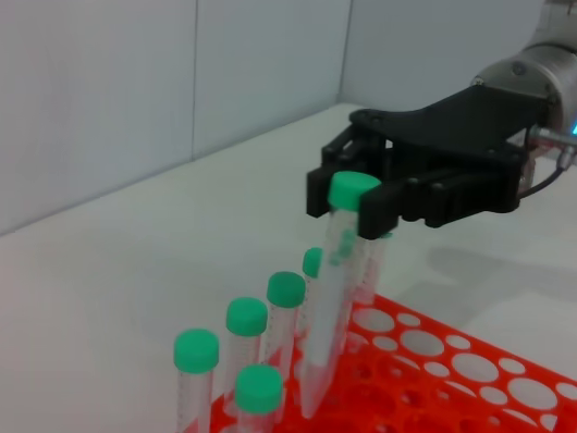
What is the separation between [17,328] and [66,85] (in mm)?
229

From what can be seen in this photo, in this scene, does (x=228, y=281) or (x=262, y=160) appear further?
(x=262, y=160)

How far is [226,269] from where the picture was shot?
58.8cm

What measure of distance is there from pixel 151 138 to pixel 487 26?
509 mm

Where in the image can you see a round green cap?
(315, 263)

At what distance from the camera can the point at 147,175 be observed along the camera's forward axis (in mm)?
735

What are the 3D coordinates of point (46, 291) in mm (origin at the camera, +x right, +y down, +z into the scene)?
(-193, 60, 531)

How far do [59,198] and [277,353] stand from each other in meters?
0.34

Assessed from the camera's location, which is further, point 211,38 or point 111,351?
point 211,38

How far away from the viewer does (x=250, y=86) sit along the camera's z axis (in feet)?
2.78

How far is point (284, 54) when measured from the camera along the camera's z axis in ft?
2.93

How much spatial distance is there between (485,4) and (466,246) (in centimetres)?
41.5

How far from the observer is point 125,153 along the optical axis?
2.274 feet

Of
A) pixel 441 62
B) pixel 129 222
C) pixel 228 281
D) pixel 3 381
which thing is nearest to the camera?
pixel 3 381

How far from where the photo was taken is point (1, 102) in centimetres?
54.9

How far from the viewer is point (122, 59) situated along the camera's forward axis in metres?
0.64

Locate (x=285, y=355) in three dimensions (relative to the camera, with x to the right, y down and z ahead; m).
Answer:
(-0.002, 0.081, 0.387)

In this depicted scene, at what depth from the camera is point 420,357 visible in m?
0.43
